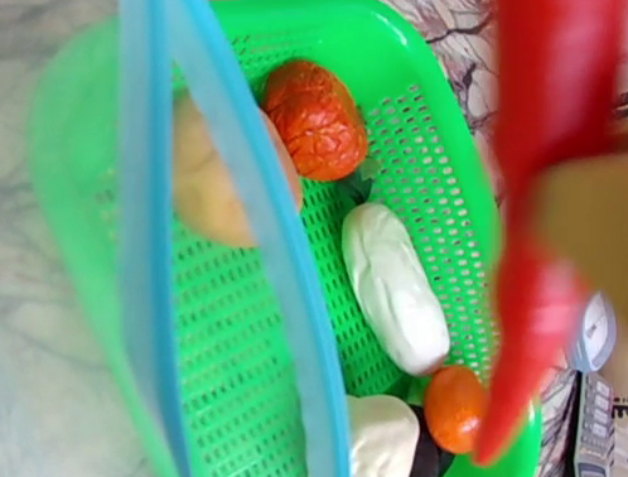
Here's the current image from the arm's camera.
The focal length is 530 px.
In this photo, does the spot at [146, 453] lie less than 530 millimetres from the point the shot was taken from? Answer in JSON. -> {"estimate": true}
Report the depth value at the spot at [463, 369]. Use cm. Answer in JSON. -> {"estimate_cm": 37.2}
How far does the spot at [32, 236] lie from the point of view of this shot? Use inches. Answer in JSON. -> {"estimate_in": 10.6}
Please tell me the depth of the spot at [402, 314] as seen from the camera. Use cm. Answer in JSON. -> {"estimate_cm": 35.2}
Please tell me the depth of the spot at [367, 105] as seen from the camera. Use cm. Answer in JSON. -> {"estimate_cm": 37.0}
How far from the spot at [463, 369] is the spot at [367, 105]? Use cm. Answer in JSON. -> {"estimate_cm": 20.1}
